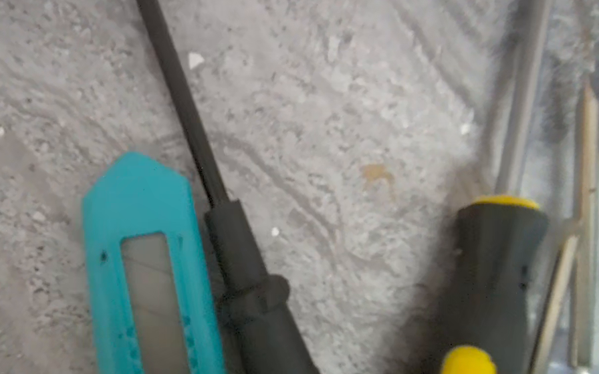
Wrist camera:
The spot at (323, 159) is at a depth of 11.7cm.
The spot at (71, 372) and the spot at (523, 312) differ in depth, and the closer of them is the spot at (71, 372).
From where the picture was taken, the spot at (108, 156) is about 9.7cm away.
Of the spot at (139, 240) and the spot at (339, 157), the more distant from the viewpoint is the spot at (339, 157).
